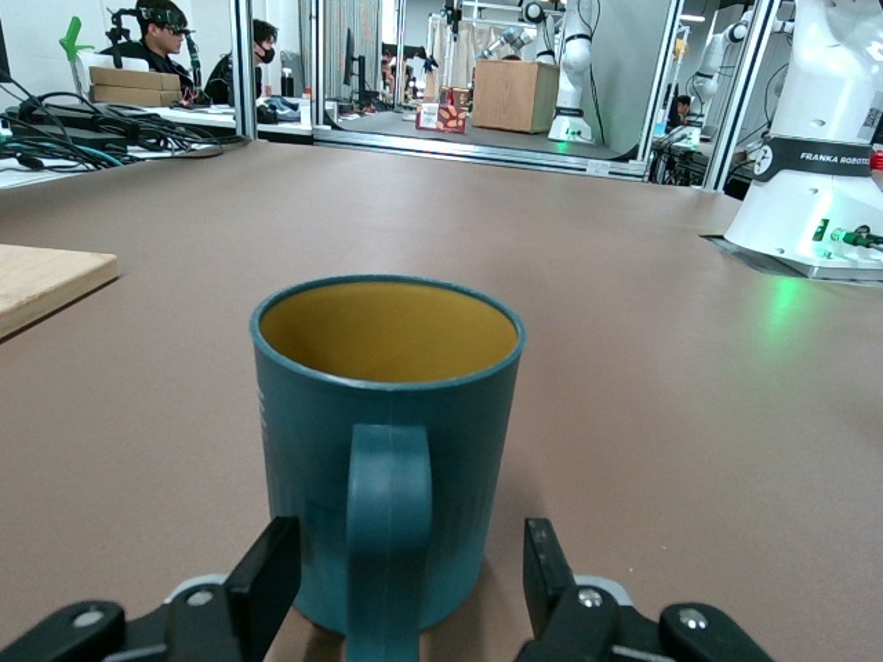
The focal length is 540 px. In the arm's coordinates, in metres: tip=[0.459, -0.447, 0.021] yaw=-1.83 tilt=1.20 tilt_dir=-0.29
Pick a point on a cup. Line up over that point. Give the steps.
Cup: pixel (388, 371)
Spot straight below the gripper: (407, 609)
Gap right in the picture: about -0.013 m
Gap up in the picture: about 0.059 m
Picture right, in the arm's axes = (cos(yaw), sin(yaw)) = (cos(-1.83), sin(-1.83)) = (-0.256, -0.967)
Picture up, in the arm's axes = (-sin(yaw), cos(yaw)) = (0.967, -0.256)
Move = gap right * picture right + gap up * picture up = -0.013 * (-0.256, -0.967) + 0.059 * (0.967, -0.256) = (0.060, -0.003) m
New position = tip + move = (0.459, -0.447) + (0.060, -0.003) = (0.519, -0.450) m
Length of the move = sqrt(0.060^2 + (-0.003)^2) = 0.060 m
Lined up before moving (within 0.02 m)? 0.060 >= 0.02, so no
